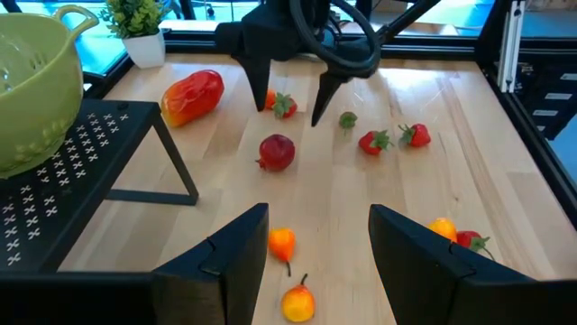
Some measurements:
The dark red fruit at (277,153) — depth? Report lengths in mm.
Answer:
383 millimeters
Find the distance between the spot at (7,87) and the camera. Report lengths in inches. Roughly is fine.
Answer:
10 inches
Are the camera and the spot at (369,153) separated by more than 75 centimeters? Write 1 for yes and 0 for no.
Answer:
0
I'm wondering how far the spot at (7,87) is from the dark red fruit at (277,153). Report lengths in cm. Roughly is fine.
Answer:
27 centimeters
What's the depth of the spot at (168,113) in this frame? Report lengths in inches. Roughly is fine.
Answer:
18 inches
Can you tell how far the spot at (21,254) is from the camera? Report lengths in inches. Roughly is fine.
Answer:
7 inches
